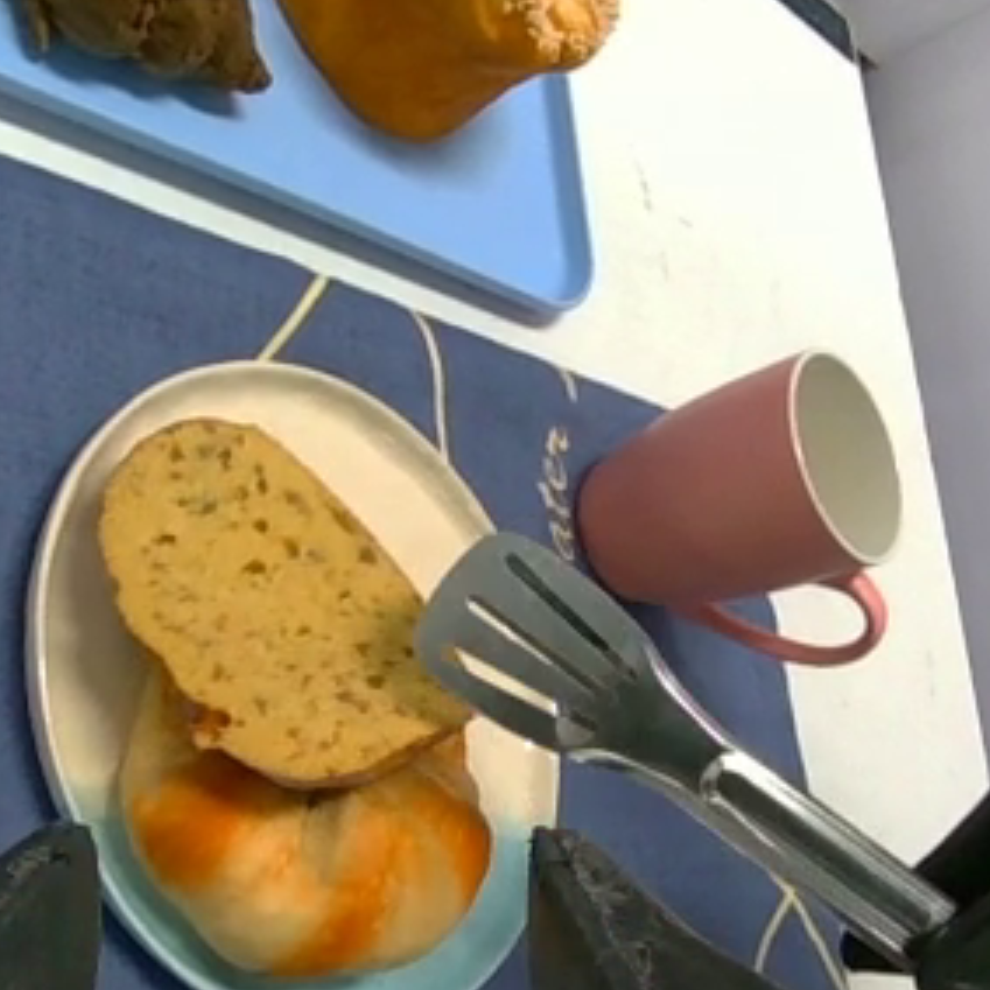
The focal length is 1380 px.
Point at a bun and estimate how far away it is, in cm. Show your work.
Pixel: (351, 879)
Endpoints: (124, 804), (479, 883)
Size in pixels = √((479 - 124)² + (883 - 804)²) = 364 px
Physical size ≈ 10.1 cm
Distance = focal length · physical size / size in pixels = 1380 · 10.1 / 364 = 38.3 cm
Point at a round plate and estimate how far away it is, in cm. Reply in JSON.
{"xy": [372, 460], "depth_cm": 46.0}
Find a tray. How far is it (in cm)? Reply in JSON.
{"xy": [481, 201], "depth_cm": 54.4}
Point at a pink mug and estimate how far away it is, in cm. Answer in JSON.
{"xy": [760, 488], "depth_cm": 48.0}
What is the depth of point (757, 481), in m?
0.481
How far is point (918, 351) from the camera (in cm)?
89.3
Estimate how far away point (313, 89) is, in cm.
48.8
